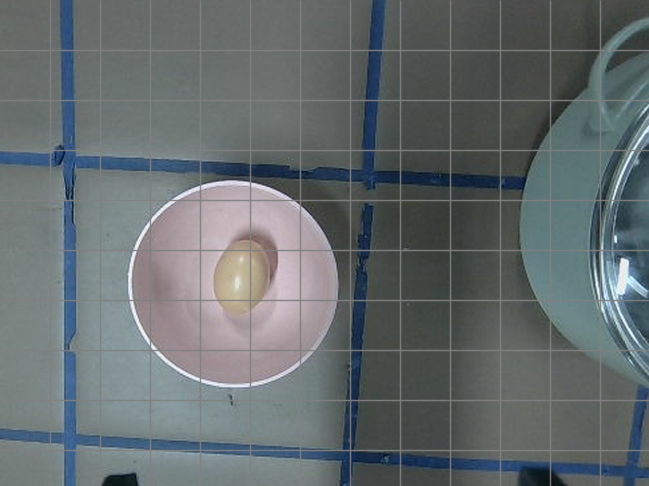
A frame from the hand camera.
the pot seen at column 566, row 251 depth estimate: 0.397 metres.
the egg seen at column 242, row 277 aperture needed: 0.042 metres.
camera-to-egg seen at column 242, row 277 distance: 0.468 metres.
